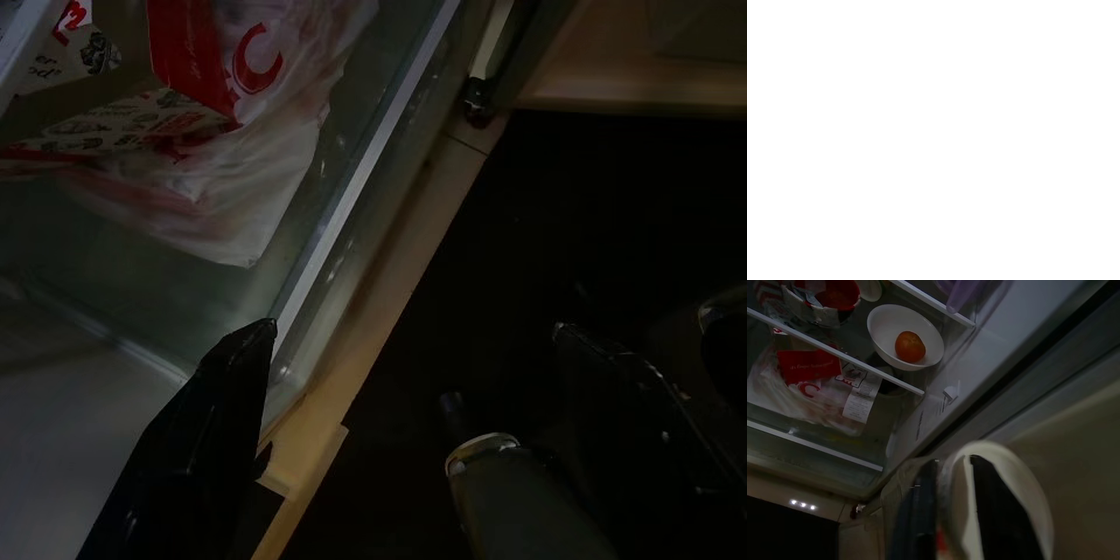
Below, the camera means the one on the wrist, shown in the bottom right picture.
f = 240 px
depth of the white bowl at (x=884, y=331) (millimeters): 498
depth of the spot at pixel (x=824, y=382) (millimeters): 530
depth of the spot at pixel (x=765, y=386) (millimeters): 516
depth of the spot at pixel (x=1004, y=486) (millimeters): 84
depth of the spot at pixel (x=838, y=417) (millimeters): 558
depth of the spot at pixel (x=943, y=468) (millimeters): 101
